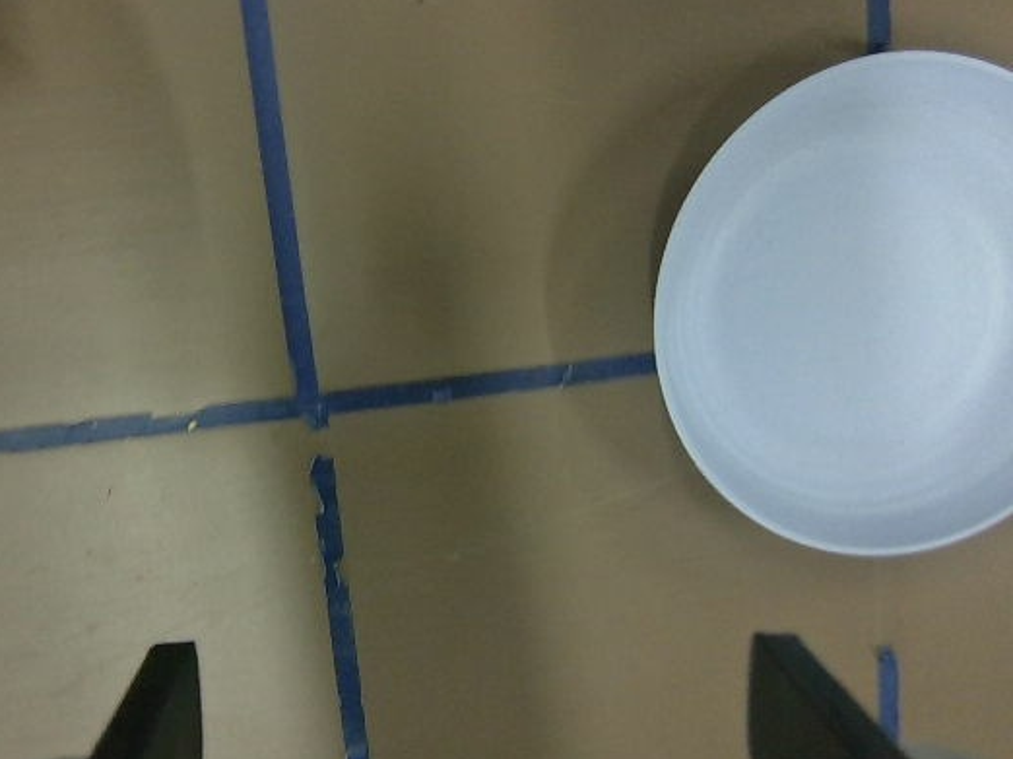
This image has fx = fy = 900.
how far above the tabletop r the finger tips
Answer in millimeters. approx. 207 mm
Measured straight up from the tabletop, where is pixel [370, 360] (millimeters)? approx. 0 mm
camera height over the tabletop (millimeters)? approx. 356 mm
